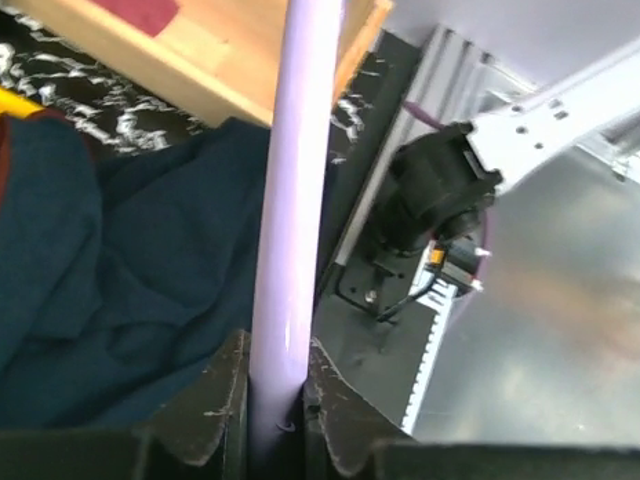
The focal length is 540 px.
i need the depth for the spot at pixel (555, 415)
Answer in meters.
~0.554 meters.
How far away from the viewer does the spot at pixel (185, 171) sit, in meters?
~0.437 meters.
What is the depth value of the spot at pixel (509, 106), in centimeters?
~43.9 centimeters.
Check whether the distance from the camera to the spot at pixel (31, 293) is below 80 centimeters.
Yes.
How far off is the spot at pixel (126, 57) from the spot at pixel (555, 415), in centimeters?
~55.7 centimeters.
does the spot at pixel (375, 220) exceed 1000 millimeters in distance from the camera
No.
